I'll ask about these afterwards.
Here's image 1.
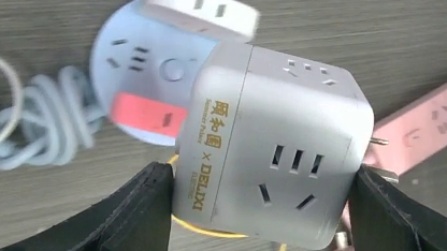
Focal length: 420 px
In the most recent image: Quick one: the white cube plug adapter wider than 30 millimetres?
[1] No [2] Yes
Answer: [2] Yes
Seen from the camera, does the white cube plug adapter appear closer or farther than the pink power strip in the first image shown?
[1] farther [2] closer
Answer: [2] closer
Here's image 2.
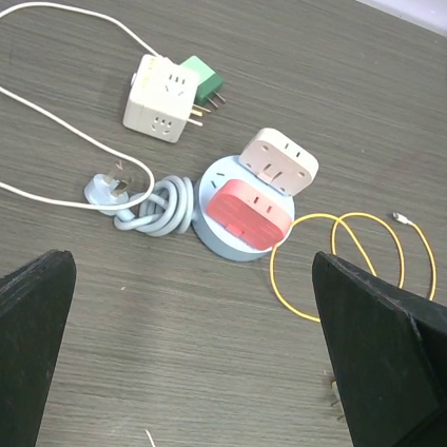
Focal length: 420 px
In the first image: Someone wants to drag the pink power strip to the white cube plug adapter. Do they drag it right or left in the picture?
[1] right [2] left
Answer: [2] left
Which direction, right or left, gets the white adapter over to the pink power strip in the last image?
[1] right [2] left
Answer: [1] right
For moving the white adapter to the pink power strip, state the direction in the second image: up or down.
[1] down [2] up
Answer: [1] down
